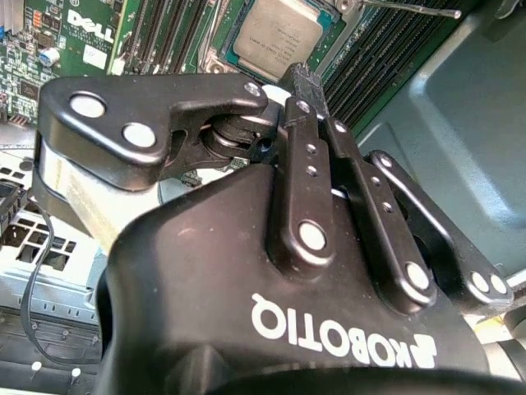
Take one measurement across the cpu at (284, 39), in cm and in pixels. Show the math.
Actual span ~ 4.3 cm
Edge pixels: (246, 17), (310, 54)
Span in pixels = sqrt((310 - 246)**2 + (54 - 17)**2) = 74 px
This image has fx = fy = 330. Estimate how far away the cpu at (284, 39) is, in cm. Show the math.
Depth = focal length * actual span / span in pixels = 330 * 4.3 / 74 = 19.2 cm
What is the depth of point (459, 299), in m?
0.081
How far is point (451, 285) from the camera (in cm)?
8.4
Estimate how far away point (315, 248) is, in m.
0.060
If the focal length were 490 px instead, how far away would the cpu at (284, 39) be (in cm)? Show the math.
Depth = focal length * actual span / span in pixels = 490 * 4.3 / 74 = 28.5 cm
